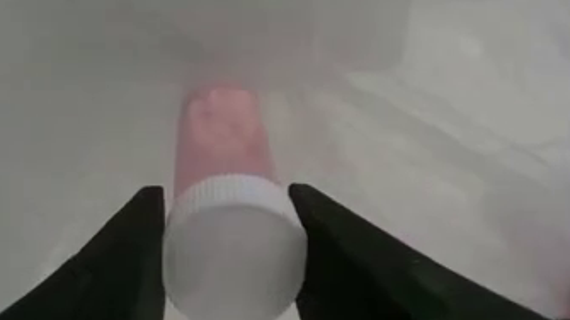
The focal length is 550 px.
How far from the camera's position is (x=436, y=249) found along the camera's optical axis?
0.178 metres

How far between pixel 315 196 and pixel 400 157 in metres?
0.067

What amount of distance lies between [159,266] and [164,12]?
0.075m

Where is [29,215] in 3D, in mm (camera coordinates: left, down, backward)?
(78, 17, -159)

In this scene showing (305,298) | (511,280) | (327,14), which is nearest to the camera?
(305,298)

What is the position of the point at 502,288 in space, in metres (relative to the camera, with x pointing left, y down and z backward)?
(-0.066, 0.039, -0.187)

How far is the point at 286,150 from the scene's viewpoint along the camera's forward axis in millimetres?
158

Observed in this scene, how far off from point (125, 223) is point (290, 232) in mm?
27

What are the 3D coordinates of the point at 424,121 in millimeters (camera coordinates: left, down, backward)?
(-37, -11, -158)

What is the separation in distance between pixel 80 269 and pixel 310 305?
40 mm

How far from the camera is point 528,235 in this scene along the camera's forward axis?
0.179 metres

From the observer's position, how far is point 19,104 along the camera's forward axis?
0.143 metres

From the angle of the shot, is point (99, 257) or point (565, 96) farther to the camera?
point (565, 96)

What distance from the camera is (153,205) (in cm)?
9.3

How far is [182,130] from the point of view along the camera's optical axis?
148 millimetres

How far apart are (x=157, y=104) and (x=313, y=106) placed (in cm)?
4.3

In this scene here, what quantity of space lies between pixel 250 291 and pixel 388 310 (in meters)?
0.031

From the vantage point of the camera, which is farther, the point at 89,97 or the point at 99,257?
the point at 89,97

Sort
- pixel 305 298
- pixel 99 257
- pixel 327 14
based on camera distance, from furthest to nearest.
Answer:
pixel 327 14 → pixel 305 298 → pixel 99 257

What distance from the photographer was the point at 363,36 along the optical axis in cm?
14.5

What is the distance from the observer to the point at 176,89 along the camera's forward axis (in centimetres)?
14.6

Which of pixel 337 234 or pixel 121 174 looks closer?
pixel 337 234

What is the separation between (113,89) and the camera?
0.144m
